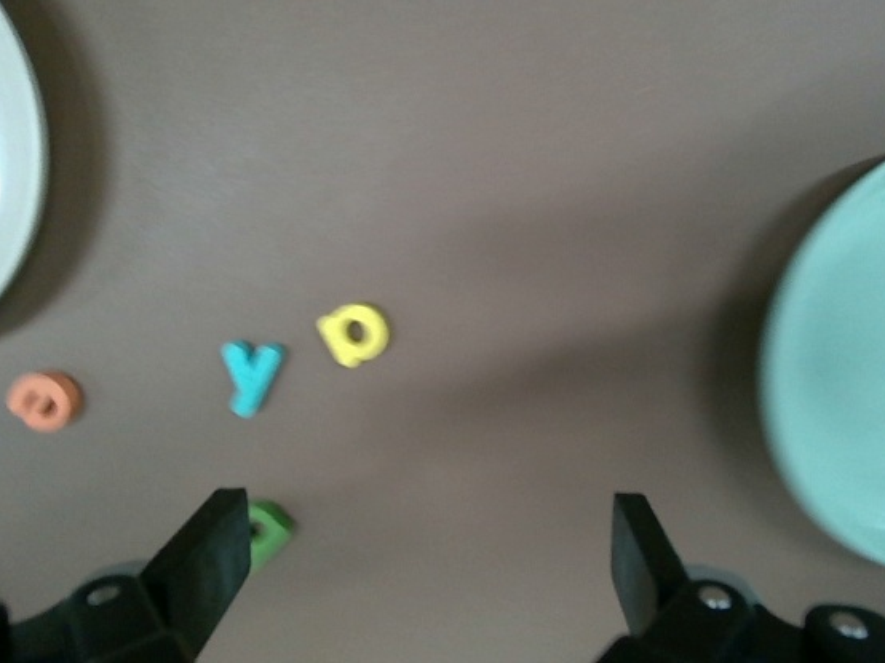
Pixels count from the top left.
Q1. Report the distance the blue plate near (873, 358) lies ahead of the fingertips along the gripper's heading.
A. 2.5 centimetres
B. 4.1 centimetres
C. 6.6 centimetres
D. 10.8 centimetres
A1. D

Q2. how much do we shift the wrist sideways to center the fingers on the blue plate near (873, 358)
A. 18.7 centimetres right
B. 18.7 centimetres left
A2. A

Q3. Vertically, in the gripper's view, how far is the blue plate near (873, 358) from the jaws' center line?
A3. 1.3 centimetres up

